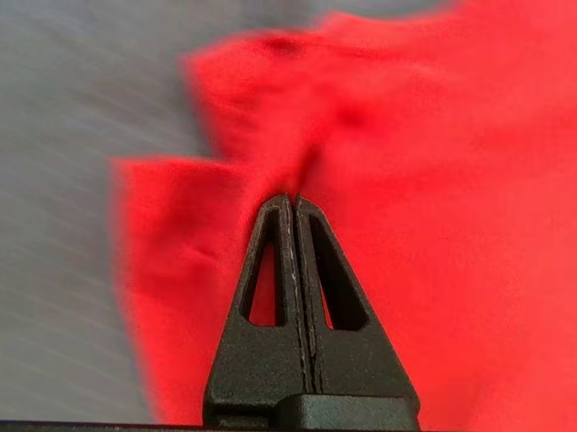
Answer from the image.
[request] How far away does pixel (352, 128) sit from the point where this was shot (centimeters)? No need to be exact. Say it as you would aloud.
[reply] fifteen centimetres
[request] What is the distance between the camera and the red cloth at (442, 239) (centimeters)? No need to be exact. Say it as you would aloud.
[reply] sixteen centimetres
[request] What distance separates pixel (201, 290) from the camera (centimeters)? No need to be exact. Say it as you would aloud.
[reply] fourteen centimetres
[request] How far is pixel (385, 80) from where the picture was taken (centimeters)? No need to be exact. Say it as you would aloud.
[reply] sixteen centimetres
[request] Work out how far pixel (537, 300) is from pixel (500, 238). (in centimeters) No need to be exact. Say it as you would aloud.
[reply] three centimetres
[request] Does pixel (500, 238) lie beyond 20 centimetres of the camera?
[reply] no
[request] Compute the depth of pixel (157, 68) in camera coordinates. (in centimeters) No need to be exact. Say it as you would aloud.
[reply] fifteen centimetres
